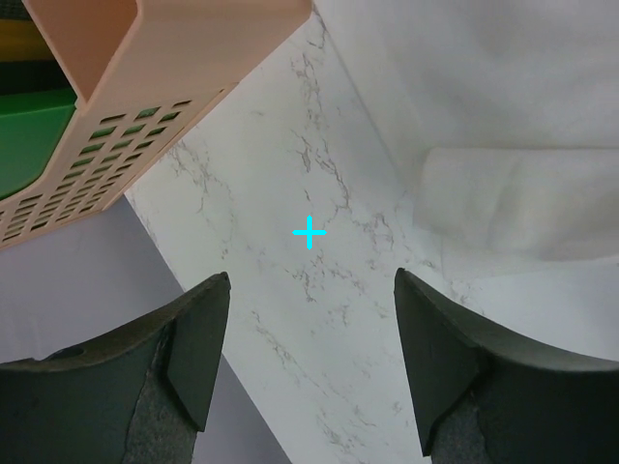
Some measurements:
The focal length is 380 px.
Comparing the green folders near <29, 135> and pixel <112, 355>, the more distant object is the green folders near <29, 135>.
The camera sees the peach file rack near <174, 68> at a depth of 16 cm.
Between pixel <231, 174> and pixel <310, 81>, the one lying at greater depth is pixel <231, 174>.
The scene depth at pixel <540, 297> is 17 cm.
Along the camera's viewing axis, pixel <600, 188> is 14 cm out.
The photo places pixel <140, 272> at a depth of 40 cm.
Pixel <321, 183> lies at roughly 21 cm from the camera.
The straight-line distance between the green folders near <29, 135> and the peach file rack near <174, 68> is 7 cm.
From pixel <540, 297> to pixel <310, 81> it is 15 cm.
